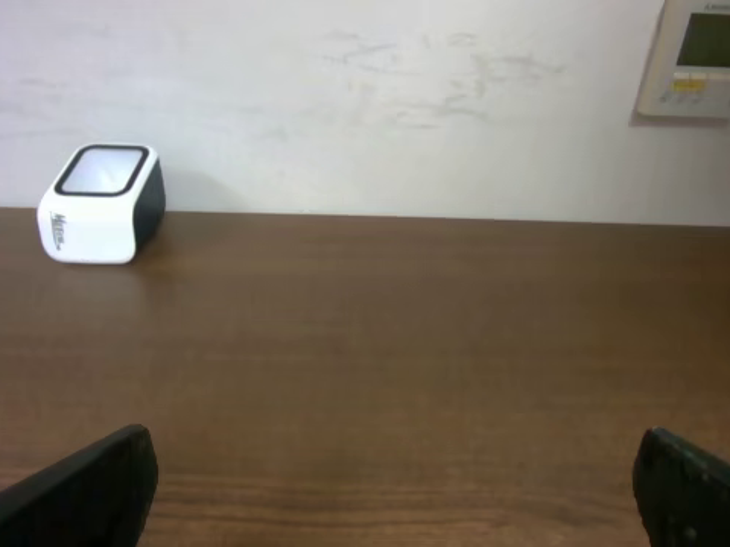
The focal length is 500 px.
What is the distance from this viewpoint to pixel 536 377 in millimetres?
371

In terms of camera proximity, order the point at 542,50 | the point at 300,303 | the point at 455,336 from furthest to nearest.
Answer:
the point at 542,50
the point at 300,303
the point at 455,336

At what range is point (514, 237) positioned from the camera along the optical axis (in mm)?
591

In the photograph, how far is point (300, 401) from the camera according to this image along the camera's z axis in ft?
1.138

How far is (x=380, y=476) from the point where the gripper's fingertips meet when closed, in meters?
0.216

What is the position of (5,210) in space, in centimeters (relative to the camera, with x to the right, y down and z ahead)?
(-43.6, -7.7, 62.1)

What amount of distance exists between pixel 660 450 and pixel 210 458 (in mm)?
276

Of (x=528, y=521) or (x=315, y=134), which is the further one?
(x=315, y=134)

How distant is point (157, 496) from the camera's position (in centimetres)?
28.1

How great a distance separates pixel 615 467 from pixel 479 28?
0.447 m

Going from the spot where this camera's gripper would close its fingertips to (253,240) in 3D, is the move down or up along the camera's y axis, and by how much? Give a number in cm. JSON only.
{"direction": "up", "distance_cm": 7.1}

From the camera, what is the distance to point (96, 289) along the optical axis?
46.7cm

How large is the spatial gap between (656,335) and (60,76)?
668 millimetres

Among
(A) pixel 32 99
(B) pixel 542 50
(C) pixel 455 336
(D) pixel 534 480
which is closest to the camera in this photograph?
(D) pixel 534 480

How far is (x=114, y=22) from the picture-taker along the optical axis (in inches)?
20.93

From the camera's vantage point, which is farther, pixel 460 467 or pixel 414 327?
pixel 414 327

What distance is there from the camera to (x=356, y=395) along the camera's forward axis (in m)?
0.352

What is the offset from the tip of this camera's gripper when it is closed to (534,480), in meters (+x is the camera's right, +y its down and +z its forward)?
(0.097, 0.090, 0.195)

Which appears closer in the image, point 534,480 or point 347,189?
point 534,480

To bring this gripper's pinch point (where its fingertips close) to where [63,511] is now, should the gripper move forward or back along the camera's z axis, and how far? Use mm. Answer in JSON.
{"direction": "back", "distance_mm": 23}

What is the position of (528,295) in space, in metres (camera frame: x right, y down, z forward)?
(0.161, 0.022, 0.475)

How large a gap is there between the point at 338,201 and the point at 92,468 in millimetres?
561

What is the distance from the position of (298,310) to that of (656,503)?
14.75 inches

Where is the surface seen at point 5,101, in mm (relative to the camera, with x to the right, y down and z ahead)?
(-404, -194, 574)

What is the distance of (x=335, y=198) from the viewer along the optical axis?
62.4 cm

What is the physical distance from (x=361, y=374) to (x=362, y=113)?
1.079 feet

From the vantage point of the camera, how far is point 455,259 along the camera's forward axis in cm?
53.8
